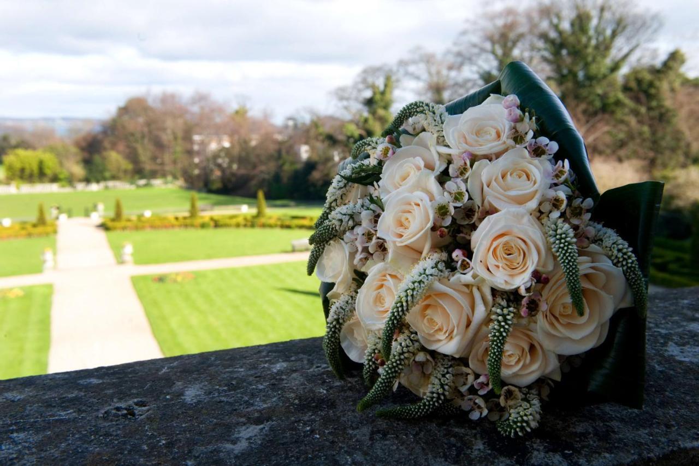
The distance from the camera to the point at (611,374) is 55.9 cm.
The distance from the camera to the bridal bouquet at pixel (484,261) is 54.9 cm.
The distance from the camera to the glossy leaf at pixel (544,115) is 59.9 cm.
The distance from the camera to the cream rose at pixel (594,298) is 55.1 cm.
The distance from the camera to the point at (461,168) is 58.6 cm.
